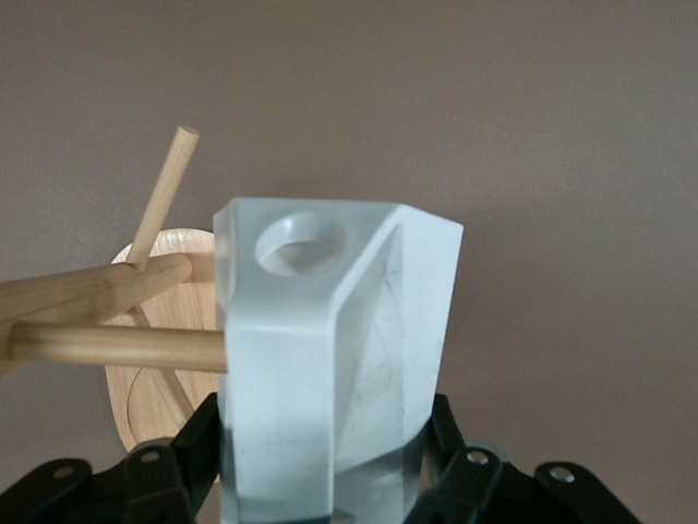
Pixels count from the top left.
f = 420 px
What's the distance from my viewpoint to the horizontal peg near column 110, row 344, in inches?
4.0 inches

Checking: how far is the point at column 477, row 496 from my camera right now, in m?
0.093 metres

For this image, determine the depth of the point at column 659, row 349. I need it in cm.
45.6 centimetres

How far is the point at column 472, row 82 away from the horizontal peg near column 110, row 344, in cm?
38.8 centimetres

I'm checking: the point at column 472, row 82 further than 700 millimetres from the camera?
no

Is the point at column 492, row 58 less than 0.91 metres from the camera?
yes

